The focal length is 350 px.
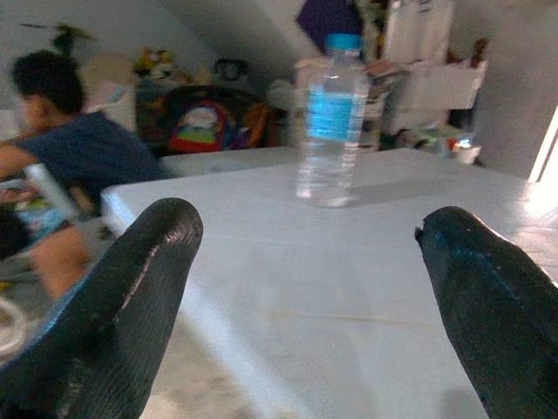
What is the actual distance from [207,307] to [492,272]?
220mm

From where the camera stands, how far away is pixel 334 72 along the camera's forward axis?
1.343 ft

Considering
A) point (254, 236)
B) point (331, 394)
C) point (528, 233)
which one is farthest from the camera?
point (528, 233)

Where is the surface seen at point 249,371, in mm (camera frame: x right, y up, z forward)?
(-17, -101, 213)

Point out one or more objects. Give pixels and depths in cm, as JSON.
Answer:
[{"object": "bottle", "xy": [330, 131], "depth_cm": 43.0}]

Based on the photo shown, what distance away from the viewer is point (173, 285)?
82 millimetres

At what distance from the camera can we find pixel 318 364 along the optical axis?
0.711 ft

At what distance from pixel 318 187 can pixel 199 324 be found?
267 mm

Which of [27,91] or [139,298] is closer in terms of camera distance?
[139,298]

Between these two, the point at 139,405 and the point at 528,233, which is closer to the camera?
the point at 139,405

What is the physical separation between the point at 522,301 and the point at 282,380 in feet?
0.558

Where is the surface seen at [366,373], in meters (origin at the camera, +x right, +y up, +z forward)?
(0.053, -0.101, 0.212)

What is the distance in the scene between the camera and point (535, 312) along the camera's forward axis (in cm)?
6.1

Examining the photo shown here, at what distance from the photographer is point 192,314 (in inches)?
10.19

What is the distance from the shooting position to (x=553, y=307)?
0.199ft

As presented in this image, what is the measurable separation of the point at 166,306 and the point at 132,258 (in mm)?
15

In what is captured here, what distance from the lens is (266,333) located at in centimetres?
23.9

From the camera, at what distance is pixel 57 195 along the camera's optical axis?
3.125 feet
